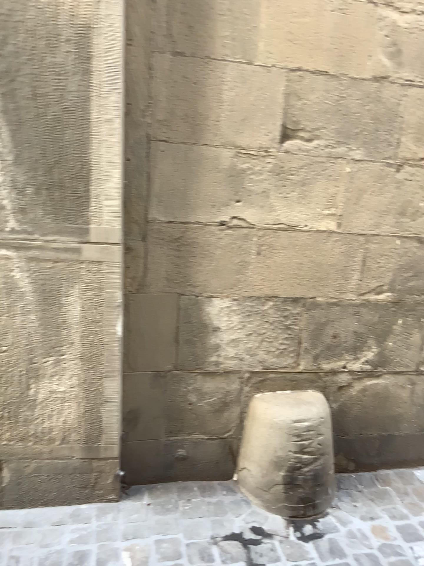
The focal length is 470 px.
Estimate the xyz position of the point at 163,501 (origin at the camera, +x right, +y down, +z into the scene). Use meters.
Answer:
(-0.21, 0.95, 2.03)

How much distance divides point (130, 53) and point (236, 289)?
99 cm

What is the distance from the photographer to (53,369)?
1.83 metres

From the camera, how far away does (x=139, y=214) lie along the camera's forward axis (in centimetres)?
184

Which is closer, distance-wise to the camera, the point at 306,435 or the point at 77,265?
the point at 77,265

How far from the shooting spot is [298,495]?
2002mm

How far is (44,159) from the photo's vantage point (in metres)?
1.63

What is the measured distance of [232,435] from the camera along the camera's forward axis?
2.17 m

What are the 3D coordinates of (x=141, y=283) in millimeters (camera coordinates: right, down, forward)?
(-292, 7, 1917)

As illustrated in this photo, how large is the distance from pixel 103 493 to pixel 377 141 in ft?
6.12

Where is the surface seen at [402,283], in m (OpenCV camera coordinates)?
(0.86, 0.01, 2.13)

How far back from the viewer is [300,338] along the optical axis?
2.10 m

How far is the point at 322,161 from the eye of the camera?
1.92 meters

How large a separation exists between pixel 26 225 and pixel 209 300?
772 mm

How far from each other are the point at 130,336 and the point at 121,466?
0.61m

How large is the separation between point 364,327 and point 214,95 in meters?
1.20

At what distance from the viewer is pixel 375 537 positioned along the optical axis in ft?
6.32

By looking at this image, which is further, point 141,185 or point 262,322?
point 262,322

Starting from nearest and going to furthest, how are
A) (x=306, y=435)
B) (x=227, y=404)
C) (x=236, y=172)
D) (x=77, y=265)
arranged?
(x=77, y=265), (x=236, y=172), (x=306, y=435), (x=227, y=404)

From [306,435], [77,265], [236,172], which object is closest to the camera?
[77,265]

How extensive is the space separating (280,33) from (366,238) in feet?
2.94

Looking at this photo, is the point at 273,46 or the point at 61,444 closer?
the point at 273,46

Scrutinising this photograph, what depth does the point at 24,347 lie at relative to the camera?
5.89 feet
